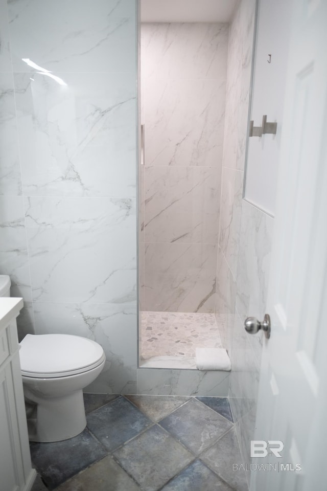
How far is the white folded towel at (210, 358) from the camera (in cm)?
215.0
